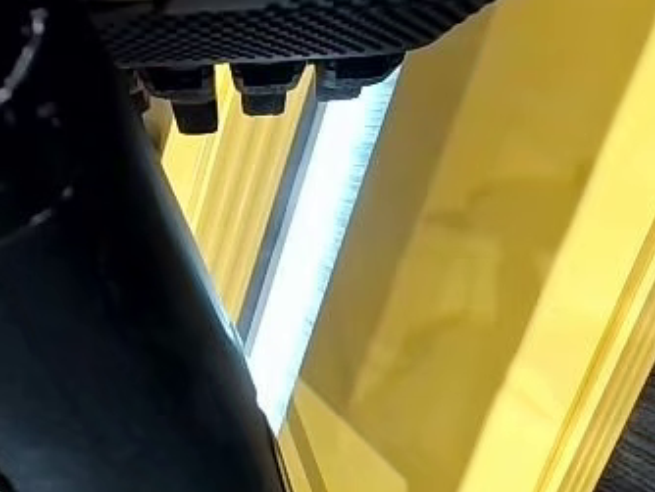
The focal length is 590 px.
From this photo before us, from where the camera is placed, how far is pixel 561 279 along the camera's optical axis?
545 millimetres

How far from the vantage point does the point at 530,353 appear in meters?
0.547

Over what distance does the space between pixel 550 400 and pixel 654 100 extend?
0.249 meters

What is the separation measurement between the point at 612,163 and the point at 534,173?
78 millimetres

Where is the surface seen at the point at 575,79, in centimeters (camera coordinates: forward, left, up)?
(60.3, -21.7, 15.0)

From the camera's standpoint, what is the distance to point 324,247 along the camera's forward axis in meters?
0.873

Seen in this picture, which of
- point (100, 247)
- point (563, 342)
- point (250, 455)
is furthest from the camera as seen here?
point (563, 342)

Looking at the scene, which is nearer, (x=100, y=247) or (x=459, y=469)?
(x=100, y=247)

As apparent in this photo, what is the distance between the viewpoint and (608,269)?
51.3cm

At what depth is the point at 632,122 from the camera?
0.539m

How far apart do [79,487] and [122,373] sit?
1.8cm

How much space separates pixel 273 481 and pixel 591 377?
0.464 m

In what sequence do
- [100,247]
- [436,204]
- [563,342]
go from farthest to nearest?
[436,204] > [563,342] > [100,247]

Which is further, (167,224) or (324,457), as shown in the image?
(324,457)

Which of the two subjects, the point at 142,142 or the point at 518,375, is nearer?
the point at 142,142

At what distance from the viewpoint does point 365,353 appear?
74.8cm

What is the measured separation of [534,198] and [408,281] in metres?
0.174

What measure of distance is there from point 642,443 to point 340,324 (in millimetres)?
356

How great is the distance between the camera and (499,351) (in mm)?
577

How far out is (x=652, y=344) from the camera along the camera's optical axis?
502 mm

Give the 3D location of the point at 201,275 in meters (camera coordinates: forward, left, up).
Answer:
(0.071, 0.016, -0.004)

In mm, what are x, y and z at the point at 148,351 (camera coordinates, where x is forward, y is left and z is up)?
(63, 20, -12)

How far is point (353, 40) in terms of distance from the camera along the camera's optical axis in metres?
0.074
